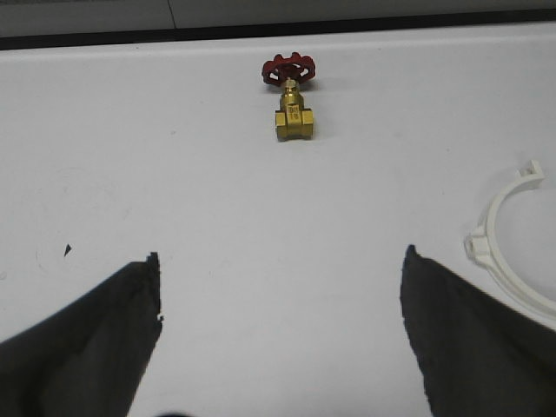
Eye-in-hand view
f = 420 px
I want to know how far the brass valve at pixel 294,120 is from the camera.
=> 38.7 centimeters
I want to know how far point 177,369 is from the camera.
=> 31.3 centimeters
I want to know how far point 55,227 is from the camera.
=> 36.2 centimeters
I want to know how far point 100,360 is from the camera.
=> 7.9 centimeters
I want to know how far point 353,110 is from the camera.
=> 41.8 centimeters
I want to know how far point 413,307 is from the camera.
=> 10.8 centimeters
